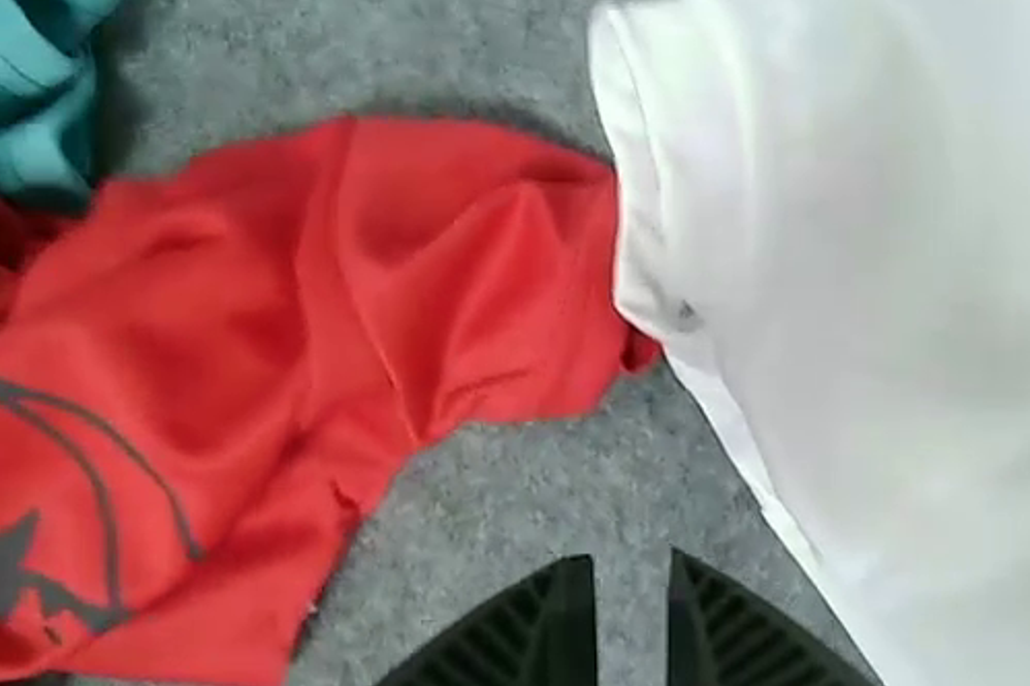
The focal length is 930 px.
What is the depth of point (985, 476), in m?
0.21
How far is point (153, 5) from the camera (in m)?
0.26
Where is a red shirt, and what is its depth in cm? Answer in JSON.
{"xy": [281, 401], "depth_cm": 18.9}
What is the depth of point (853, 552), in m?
0.22
